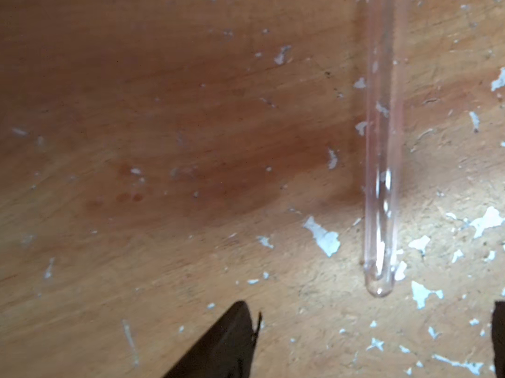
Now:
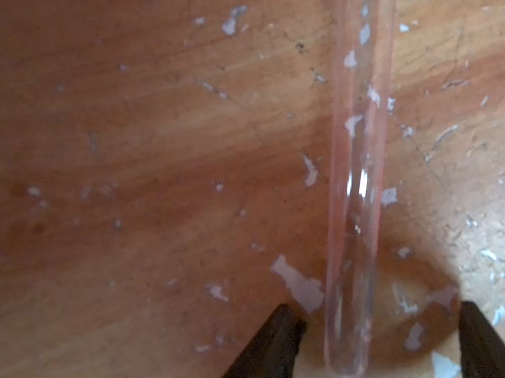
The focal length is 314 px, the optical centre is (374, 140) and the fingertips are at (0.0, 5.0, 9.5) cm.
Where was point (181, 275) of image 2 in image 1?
[240, 229]
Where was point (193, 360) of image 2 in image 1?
[246, 289]
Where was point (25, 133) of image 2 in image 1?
[131, 130]
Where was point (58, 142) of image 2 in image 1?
[154, 136]
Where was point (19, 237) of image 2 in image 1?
[123, 203]
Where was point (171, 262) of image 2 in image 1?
[233, 221]
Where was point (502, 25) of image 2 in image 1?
[463, 62]
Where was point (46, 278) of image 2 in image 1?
[142, 232]
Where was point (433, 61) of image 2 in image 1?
[417, 85]
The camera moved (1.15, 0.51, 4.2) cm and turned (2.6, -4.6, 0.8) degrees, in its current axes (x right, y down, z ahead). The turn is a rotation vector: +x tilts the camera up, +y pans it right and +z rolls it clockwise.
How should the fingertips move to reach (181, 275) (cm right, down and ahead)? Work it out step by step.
Same point in image 1: (240, 229)
Lens distortion: small
Corrected for the turn = (240, 229) rotated by (-2.6, 4.6, -0.8) degrees = (269, 243)
Parallax in x = 269 − 181 = 88 px
Pixels from centre = 269 − 374 = -105 px
Depth = (focal length × move right − pixels from centre × move ahead) ÷ parallax = (314 × 1.15 − (-105) × 4.2) ÷ 88 = (361.1 − (-441)) ÷ 88 = 802.1 ÷ 88 = 9.1 cm
Right of the camera ≈ -5.6 cm
Down from the camera ≈ 3.7 cm
From the fingertips = (right, down, depth) − fingertips = (-5.6, 3.7, 9.1) − (0.0, 5.0, 9.5) = (-5.6, -1.3, -0.4) cm
Would the fingertips close on that exact spot? no
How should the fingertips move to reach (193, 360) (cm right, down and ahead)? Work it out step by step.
Same point in image 1: (246, 289)
Lens distortion: small
Corrected for the turn = (246, 289) rotated by (-2.6, 4.6, -0.8) degrees = (274, 304)
Parallax in x = 274 − 193 = 81 px
Pixels from centre = 274 − 374 = -100 px
Depth = (focal length × move right − pixels from centre × move ahead) ÷ parallax = (314 × 1.15 − (-100) × 4.2) ÷ 81 = (361.1 − (-420)) ÷ 81 = 781.1 ÷ 81 = 9.6 cm
Right of the camera ≈ -5.6 cm
Down from the camera ≈ 6.4 cm
From the fingertips = (right, down, depth) − fingertips = (-5.6, 6.4, 9.6) − (0.0, 5.0, 9.5) = (-5.6, 1.4, 0.1) cm
Would the fingertips close on that exact spot? no
